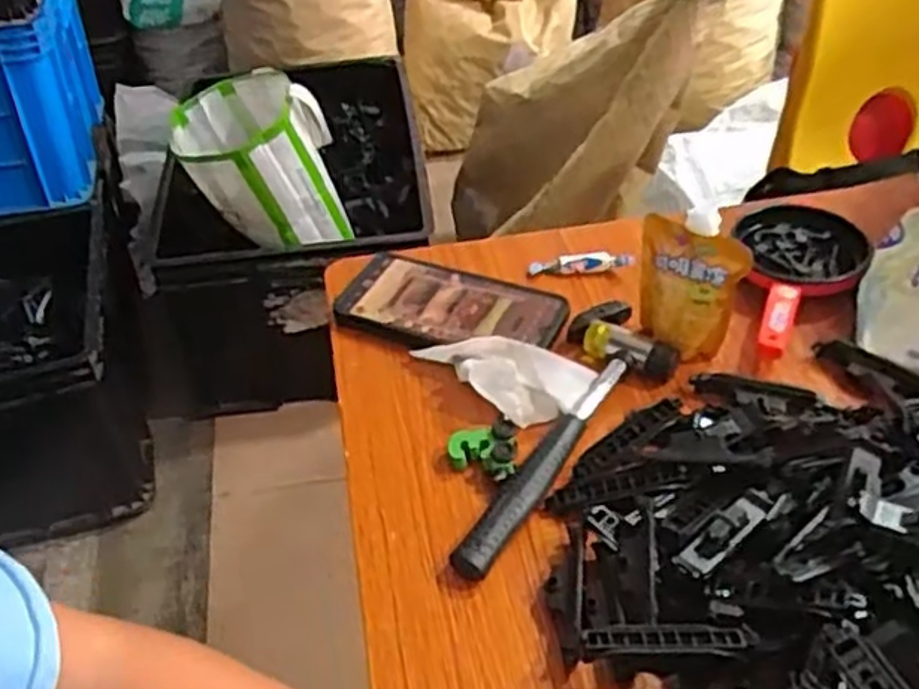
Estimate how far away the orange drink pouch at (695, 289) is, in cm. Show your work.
Endpoints: (682, 219), (682, 363)
True span ≈ 9.5 cm
Span in the image = 363 - 219 = 144 px
Focal length ≈ 910 px
Depth = focal length · true span / span in the image = 910 · 9.5 / 144 = 60.0 cm
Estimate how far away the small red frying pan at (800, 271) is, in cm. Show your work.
Endpoints: (764, 206), (764, 369)
True span ≈ 11.3 cm
Span in the image = 369 - 206 = 163 px
Depth = focal length · true span / span in the image = 910 · 11.3 / 163 = 63.1 cm
